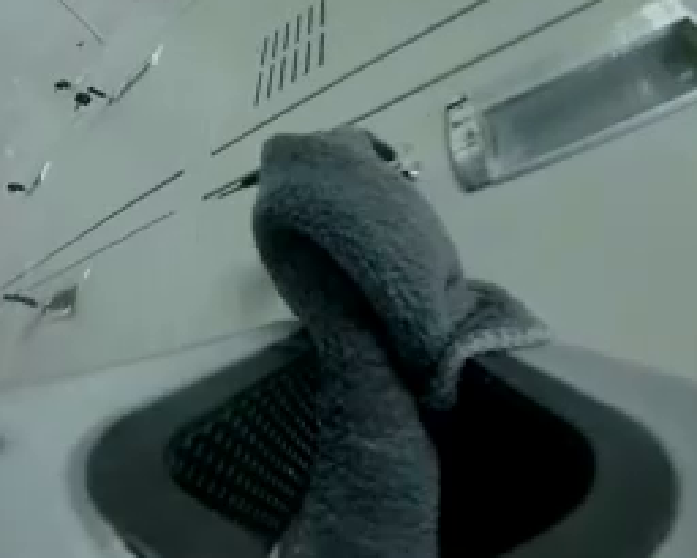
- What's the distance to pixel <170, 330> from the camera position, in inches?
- The camera is 9.5 in from pixel <170, 330>.
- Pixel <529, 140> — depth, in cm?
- Pixel <529, 140> sits about 12.4 cm away.
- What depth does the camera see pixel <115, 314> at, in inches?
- Roughly 11.7 in from the viewpoint.
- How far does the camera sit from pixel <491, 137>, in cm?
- That's 13.4 cm.
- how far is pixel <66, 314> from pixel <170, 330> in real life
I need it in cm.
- It's about 20.9 cm.
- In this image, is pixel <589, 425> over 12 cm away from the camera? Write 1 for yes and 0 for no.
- 0
